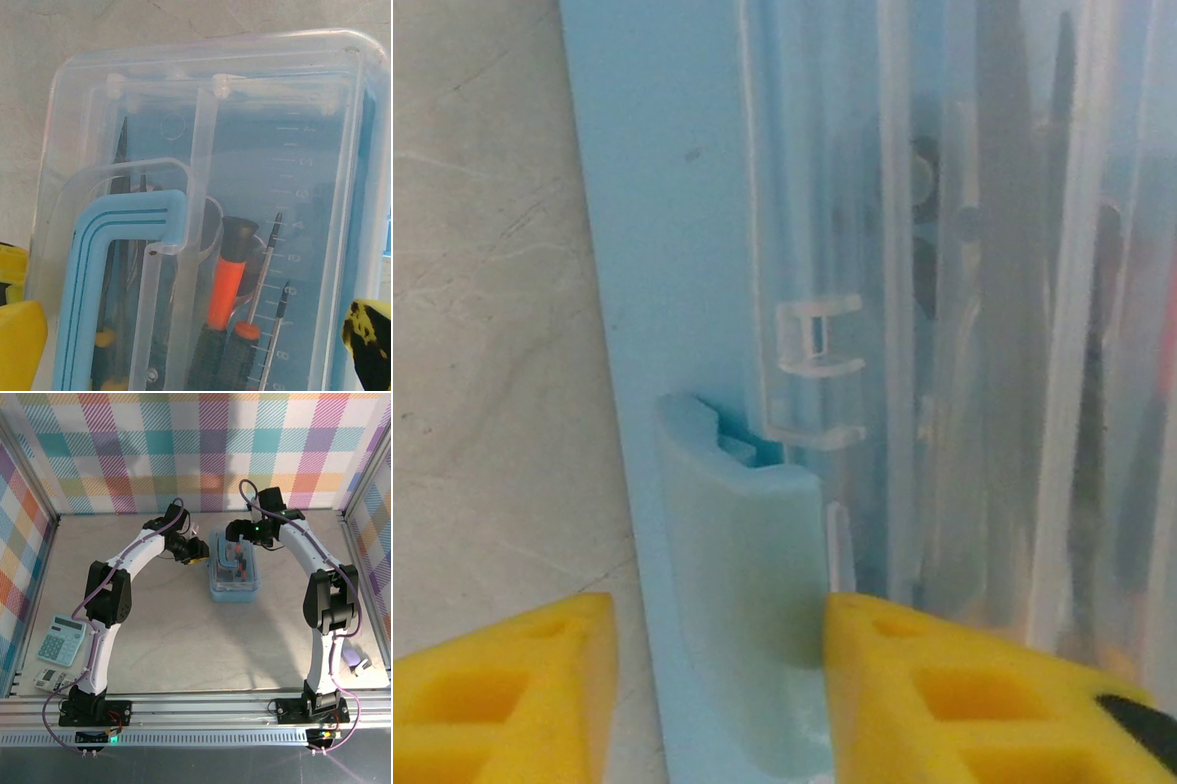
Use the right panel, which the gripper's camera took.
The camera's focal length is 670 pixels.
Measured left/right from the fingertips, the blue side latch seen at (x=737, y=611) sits 0.3 centimeters to the right.
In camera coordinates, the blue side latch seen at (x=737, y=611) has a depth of 9.0 centimeters.
